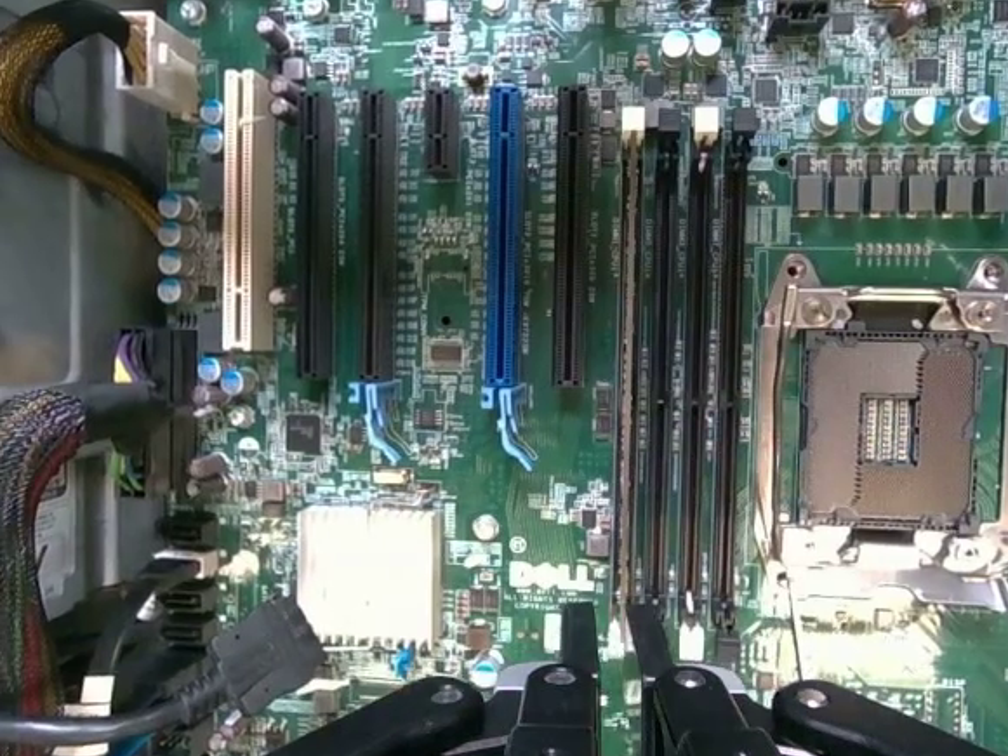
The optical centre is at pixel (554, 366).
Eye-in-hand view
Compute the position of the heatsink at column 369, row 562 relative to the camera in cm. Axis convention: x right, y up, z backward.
(-5.8, -6.1, -21.2)
